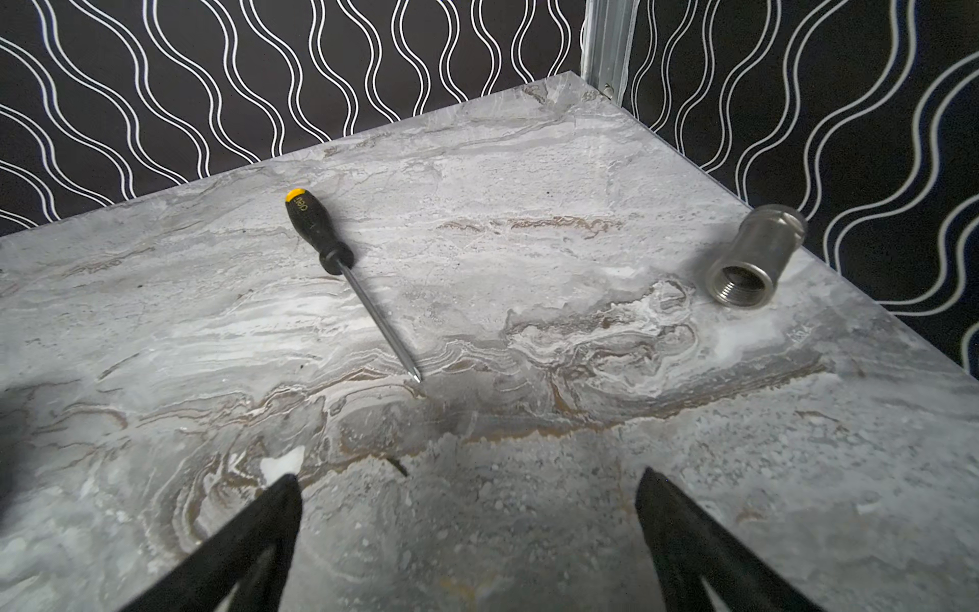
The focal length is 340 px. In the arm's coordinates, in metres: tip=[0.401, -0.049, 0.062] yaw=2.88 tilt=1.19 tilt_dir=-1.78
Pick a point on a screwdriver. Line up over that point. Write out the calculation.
Screwdriver: pixel (307, 213)
Spot straight below the gripper: (493, 532)
Offset right in the picture ≈ -0.129 m
Offset up in the picture ≈ 0.185 m
Picture right, in the arm's axes = (cos(yaw), sin(yaw)) = (cos(2.88), sin(2.88)) = (-0.966, 0.259)
Picture up, in the arm's axes = (-sin(yaw), cos(yaw)) = (-0.259, -0.966)
Move = offset right × picture right + offset up × picture up = -0.129 × (-0.966, 0.259) + 0.185 × (-0.259, -0.966) = (0.077, -0.212) m
Target = tip + move = (0.401, -0.049) + (0.077, -0.212) = (0.478, -0.261) m
Distance to move = √(0.077² + (-0.212)²) = 0.226 m
Already lined up (within 0.02 m)? 0.226 ≥ 0.02, so no
